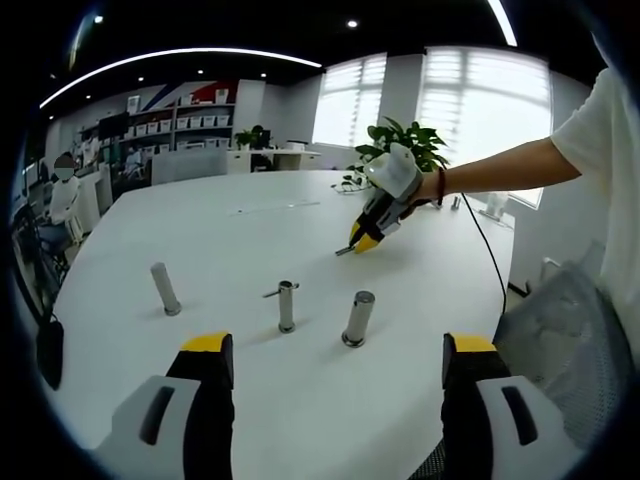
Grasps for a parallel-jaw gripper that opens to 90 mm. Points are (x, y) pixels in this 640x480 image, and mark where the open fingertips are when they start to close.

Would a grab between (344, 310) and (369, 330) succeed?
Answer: Yes

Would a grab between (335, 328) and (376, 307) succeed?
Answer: Yes

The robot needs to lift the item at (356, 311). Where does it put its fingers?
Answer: [[343, 318], [372, 316]]

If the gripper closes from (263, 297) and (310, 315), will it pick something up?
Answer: Yes

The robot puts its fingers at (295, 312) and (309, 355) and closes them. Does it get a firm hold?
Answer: No

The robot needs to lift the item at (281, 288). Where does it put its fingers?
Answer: [[249, 312], [306, 302]]

